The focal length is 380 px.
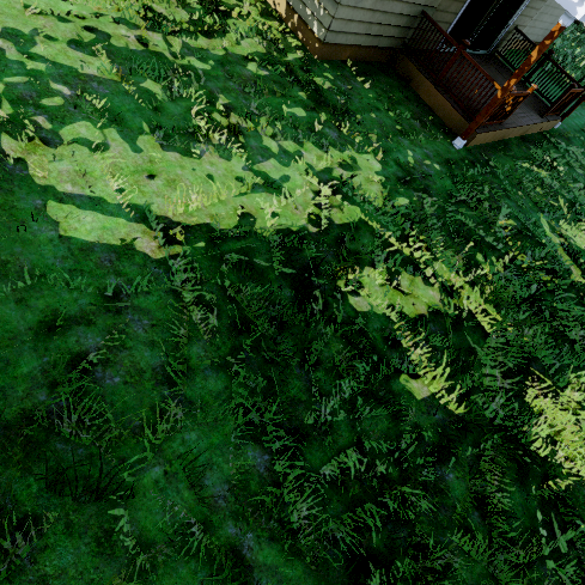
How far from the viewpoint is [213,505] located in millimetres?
3381

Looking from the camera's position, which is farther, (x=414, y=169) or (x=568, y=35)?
(x=568, y=35)

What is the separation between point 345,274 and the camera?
5142mm

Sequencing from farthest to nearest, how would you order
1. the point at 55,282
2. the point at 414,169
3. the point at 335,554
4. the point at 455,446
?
1. the point at 414,169
2. the point at 455,446
3. the point at 55,282
4. the point at 335,554

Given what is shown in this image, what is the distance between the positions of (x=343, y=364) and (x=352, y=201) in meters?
2.76

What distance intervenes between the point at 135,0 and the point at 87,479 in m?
7.45

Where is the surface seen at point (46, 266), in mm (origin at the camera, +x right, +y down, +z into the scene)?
(-2375, -270, 3838)

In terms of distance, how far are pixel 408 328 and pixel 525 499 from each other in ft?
7.56

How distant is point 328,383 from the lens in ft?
14.0

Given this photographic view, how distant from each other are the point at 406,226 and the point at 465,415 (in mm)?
2953

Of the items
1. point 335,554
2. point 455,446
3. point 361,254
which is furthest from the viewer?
point 361,254

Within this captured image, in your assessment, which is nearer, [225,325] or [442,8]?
[225,325]

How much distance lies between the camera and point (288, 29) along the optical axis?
793cm

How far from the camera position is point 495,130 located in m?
8.45

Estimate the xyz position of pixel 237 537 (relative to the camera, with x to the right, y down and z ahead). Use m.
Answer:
(-0.43, 1.96, 3.26)

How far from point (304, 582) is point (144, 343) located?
8.15 feet

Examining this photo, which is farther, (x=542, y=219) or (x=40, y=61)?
(x=542, y=219)

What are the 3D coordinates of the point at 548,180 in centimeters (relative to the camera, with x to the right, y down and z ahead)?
(629, -277, 889)

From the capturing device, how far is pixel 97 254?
13.4 feet

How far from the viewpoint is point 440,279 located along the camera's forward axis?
226 inches

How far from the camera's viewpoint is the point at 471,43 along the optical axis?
10236 mm

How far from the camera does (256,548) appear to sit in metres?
3.34

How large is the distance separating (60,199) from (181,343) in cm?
210
